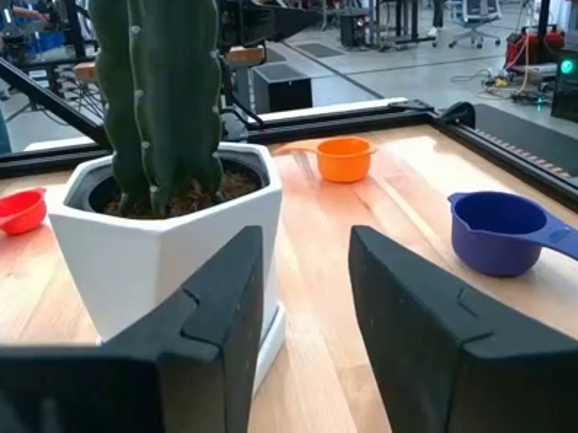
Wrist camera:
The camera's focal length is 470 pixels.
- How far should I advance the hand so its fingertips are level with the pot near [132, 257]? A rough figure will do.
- 110 mm.
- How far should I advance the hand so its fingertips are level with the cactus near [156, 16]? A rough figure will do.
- 142 mm.
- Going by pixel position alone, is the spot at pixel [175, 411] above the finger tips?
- No.
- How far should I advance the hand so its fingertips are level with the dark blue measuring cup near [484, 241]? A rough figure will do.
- 236 mm.
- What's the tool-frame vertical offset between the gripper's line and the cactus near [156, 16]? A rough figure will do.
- Up by 45 mm.
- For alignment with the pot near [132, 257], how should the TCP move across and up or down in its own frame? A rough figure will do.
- Left by 80 mm, down by 69 mm.
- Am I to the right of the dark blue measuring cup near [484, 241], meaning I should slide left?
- No.
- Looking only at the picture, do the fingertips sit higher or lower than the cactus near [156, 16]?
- Lower.
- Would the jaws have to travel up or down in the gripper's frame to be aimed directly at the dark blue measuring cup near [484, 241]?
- Down.
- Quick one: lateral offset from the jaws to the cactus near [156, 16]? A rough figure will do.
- Left by 65 mm.
